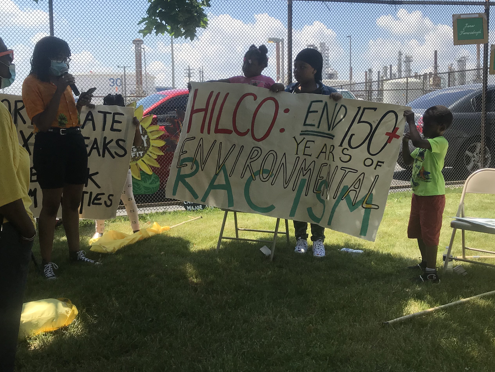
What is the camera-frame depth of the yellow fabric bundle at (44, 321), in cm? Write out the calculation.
Edges: (19, 329), (78, 311)
Physical size parallel to the image plane ≈ 38.4 cm
Size in pixels = √((78 - 19)² + (329 - 311)²) = 62 px
Focal length ≈ 510 px
Depth = focal length × physical size / size in pixels = 510 × 38.4 / 62 = 315.9 cm
